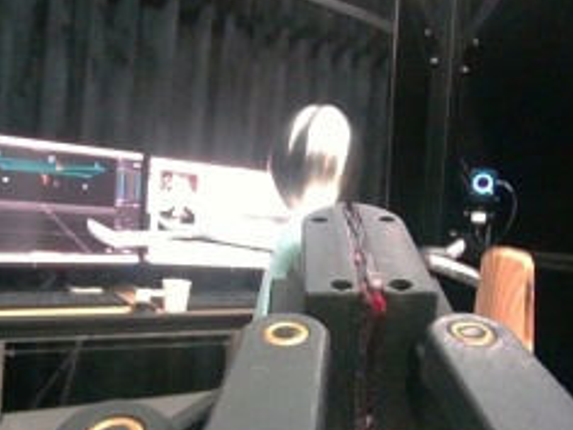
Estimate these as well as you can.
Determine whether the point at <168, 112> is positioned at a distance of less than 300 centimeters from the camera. yep
